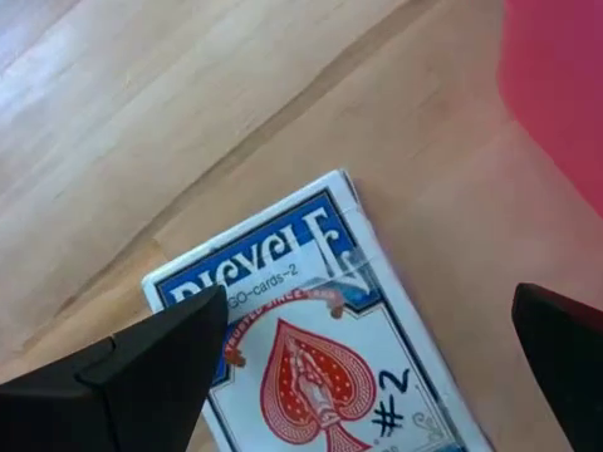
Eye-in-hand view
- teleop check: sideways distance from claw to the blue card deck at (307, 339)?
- Left by 1.8 cm
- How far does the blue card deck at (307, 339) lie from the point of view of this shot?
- Approximately 10.8 cm
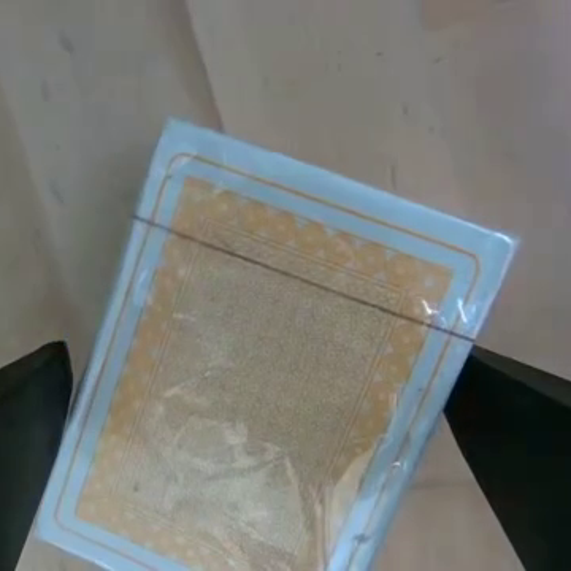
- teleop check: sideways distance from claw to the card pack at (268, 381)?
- Left by 0.2 cm
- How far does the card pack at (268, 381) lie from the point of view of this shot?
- Approximately 8.7 cm
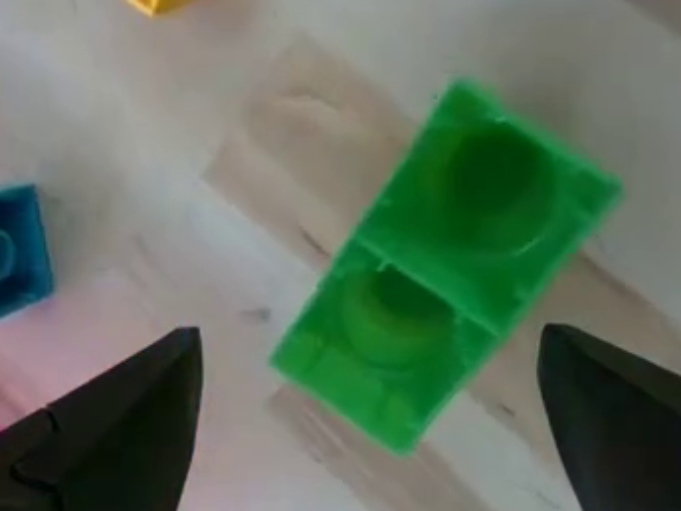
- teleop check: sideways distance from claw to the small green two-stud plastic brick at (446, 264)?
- Right by 1.2 cm
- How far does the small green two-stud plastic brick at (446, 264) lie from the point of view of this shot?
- Approximately 11.0 cm
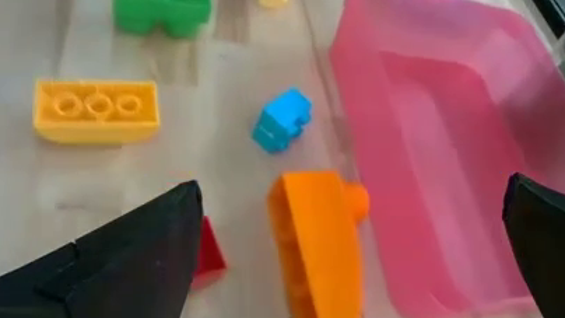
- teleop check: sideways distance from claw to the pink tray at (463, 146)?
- Right by 11.0 cm
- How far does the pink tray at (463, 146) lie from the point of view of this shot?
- Approximately 38.3 cm
